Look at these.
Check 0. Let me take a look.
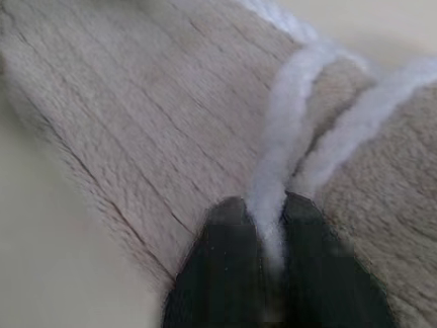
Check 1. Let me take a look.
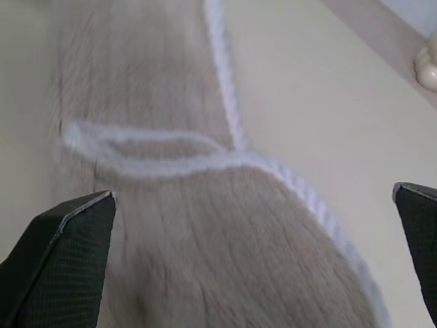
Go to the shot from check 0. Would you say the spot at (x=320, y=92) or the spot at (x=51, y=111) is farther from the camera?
The spot at (x=51, y=111) is more distant.

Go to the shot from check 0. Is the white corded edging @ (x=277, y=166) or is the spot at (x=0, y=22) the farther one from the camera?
The farther one is the spot at (x=0, y=22).

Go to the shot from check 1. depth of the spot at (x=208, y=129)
That's 20.9 centimetres.

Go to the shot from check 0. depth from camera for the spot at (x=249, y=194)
Estimated at 9.8 centimetres.

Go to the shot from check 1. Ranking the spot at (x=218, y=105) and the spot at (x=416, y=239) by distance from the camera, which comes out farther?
the spot at (x=218, y=105)

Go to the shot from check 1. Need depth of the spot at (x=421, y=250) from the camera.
8.9 centimetres, roughly.

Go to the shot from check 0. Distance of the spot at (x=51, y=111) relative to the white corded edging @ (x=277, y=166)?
Around 7.8 centimetres.

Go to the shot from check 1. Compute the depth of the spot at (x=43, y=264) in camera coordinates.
Maybe 6.4 centimetres.

